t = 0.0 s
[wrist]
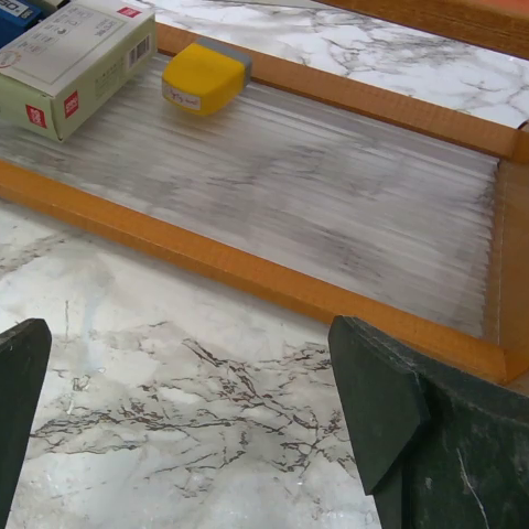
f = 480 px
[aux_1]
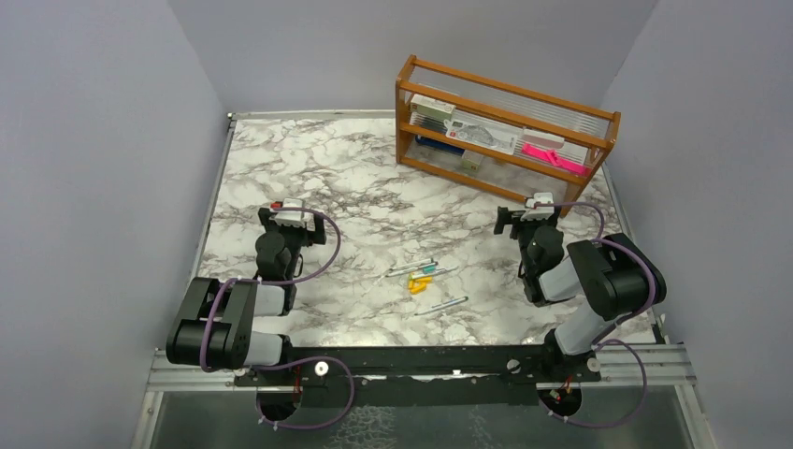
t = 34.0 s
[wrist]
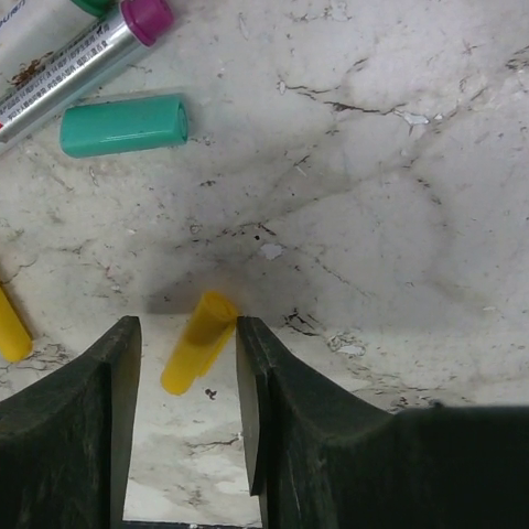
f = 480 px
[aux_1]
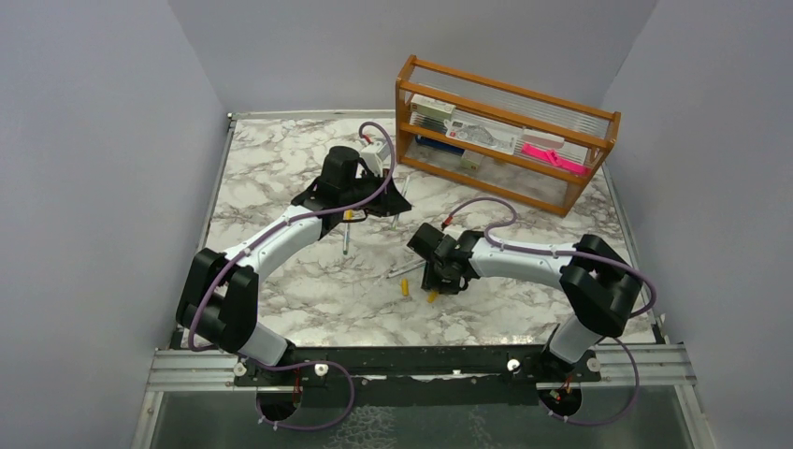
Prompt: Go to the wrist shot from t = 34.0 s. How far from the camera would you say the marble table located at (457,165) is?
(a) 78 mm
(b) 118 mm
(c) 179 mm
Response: (b) 118 mm

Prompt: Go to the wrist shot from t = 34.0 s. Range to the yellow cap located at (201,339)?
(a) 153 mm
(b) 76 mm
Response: (a) 153 mm

